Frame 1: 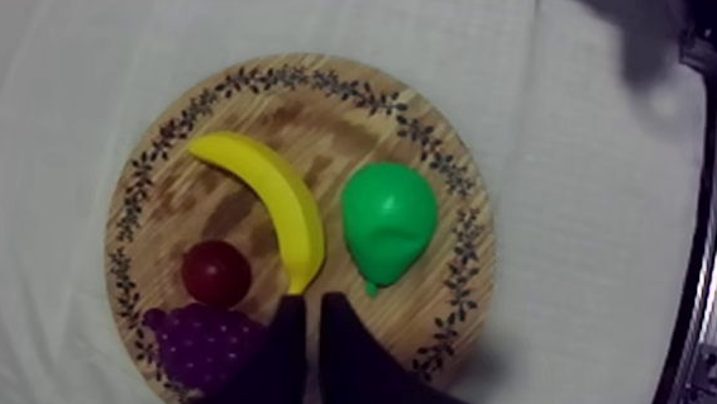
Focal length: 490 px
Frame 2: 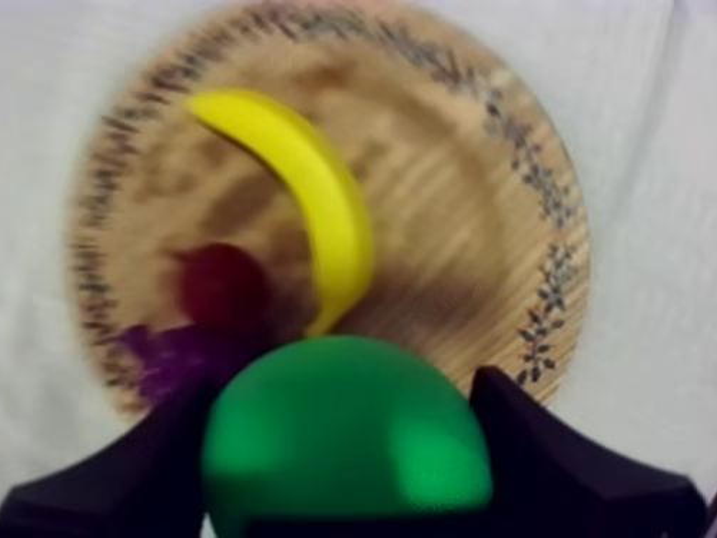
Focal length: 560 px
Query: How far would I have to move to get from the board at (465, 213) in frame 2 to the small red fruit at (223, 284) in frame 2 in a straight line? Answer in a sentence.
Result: The distance from the board at (465, 213) in frame 2 to the small red fruit at (223, 284) in frame 2 is 14.2 cm.
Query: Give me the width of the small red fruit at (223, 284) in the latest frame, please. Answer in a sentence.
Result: The span of the small red fruit at (223, 284) in the latest frame from edge to edge is 5.2 cm.
